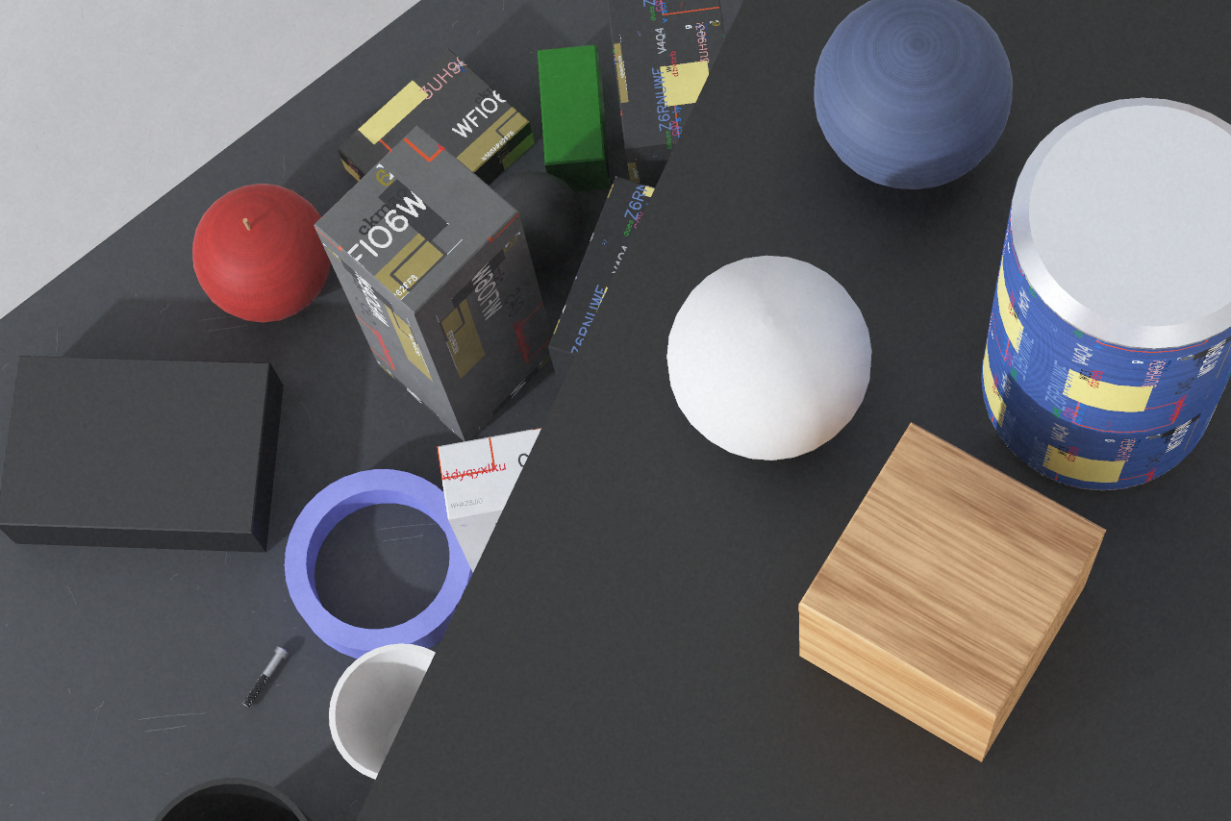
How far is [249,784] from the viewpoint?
4.053 feet

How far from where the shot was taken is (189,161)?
188.4 centimetres

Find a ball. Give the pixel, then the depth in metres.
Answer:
(913, 91), 0.705 metres

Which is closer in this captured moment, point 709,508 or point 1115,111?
point 1115,111

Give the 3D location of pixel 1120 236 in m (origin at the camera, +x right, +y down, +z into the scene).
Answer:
(0.121, -0.042, 0.614)

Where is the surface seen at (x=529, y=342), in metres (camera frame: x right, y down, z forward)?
(-0.045, -0.036, 1.349)

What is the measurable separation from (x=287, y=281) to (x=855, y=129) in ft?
2.26

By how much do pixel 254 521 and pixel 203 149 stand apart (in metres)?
0.61

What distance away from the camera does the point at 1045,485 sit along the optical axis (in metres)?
0.72

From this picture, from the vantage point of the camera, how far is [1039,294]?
0.61m

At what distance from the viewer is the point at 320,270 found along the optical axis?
137.6 centimetres

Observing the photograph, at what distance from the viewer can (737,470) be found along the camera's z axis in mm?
729

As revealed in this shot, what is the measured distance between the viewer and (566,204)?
1.37 metres

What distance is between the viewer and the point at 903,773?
0.70 meters

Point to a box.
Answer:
(439, 282)

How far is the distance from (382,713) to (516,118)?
33.9cm

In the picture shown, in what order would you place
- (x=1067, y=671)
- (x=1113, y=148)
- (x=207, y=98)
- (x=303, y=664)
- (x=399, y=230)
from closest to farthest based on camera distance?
1. (x=1113, y=148)
2. (x=1067, y=671)
3. (x=399, y=230)
4. (x=303, y=664)
5. (x=207, y=98)

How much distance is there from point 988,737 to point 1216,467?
0.371ft

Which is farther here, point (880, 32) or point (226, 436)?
point (226, 436)
